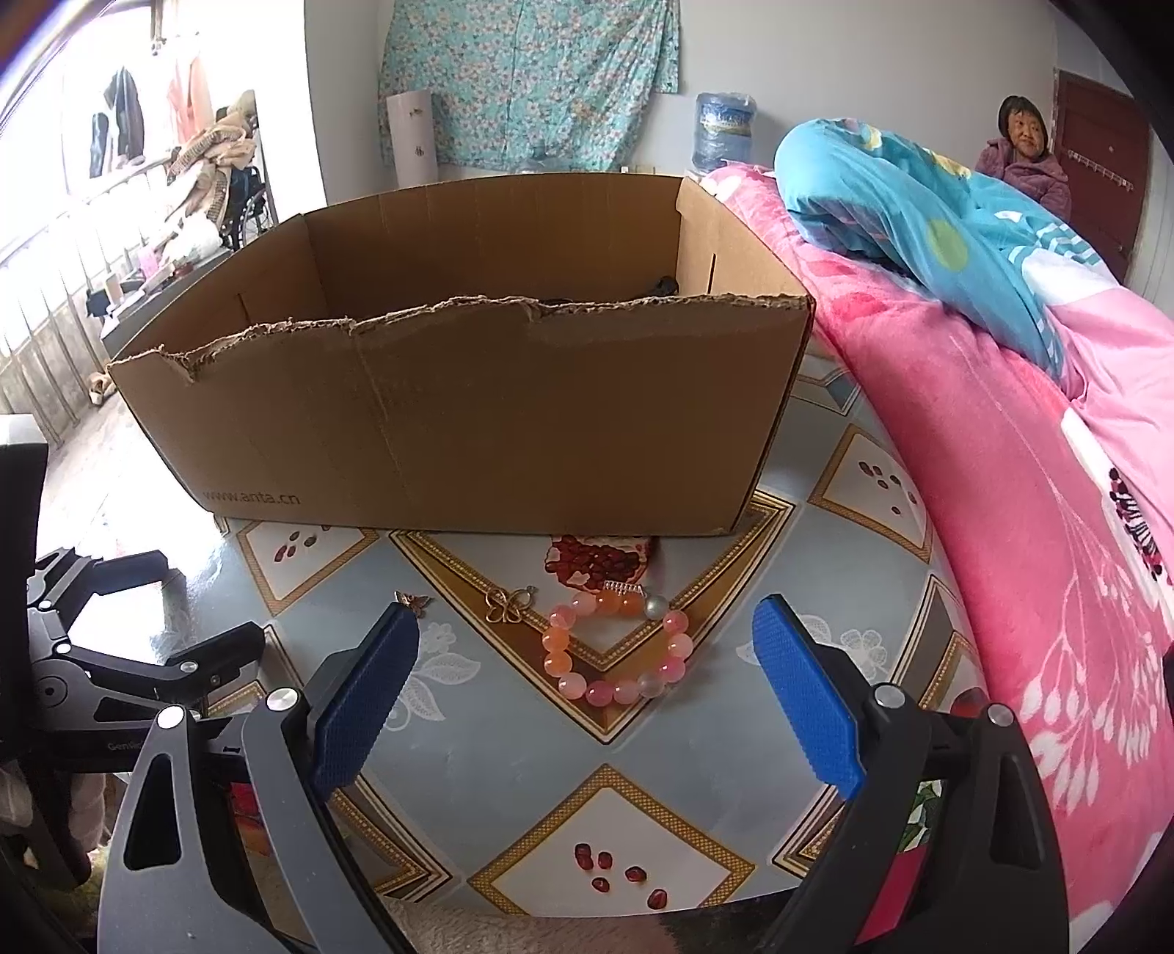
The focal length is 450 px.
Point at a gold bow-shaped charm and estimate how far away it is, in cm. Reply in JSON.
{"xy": [507, 604], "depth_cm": 17.7}
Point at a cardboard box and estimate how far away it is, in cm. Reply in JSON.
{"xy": [373, 365], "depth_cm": 12.7}
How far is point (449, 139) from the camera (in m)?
1.576
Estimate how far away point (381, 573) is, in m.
0.185
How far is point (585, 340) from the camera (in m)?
0.123
